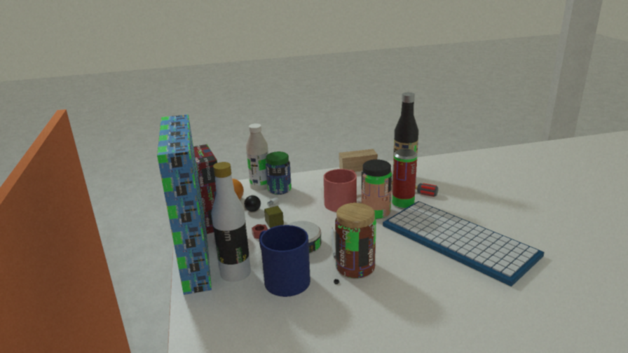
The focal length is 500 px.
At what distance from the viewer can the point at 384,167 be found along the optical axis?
43.43 inches

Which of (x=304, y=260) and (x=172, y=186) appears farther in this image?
(x=304, y=260)

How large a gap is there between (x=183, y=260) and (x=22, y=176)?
31.2 centimetres

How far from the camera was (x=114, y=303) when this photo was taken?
1405 mm

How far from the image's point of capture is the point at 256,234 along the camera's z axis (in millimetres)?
1084

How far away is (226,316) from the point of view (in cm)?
87.4

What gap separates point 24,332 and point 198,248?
29.7 cm

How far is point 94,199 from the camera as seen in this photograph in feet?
8.998

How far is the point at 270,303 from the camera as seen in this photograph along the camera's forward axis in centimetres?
89.9

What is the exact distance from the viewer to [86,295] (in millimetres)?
1153

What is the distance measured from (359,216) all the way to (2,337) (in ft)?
1.913

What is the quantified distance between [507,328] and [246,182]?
74.7 centimetres

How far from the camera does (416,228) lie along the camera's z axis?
3.515ft

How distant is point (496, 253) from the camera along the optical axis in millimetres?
981

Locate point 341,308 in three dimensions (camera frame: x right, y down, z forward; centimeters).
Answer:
(4.8, 23.1, 88.1)

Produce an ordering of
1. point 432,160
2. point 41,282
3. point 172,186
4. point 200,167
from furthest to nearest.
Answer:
point 432,160, point 200,167, point 41,282, point 172,186

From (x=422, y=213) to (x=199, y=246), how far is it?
509 mm

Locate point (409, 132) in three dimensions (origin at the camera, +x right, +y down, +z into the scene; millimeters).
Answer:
(233, -107, 1226)

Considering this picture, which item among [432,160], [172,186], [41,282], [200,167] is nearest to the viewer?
[172,186]

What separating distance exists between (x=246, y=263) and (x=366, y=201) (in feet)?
1.048

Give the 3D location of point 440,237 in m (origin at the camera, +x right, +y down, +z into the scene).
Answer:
(0.261, 0.125, 1.040)

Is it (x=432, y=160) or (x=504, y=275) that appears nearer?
(x=504, y=275)

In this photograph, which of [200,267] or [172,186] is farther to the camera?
[200,267]
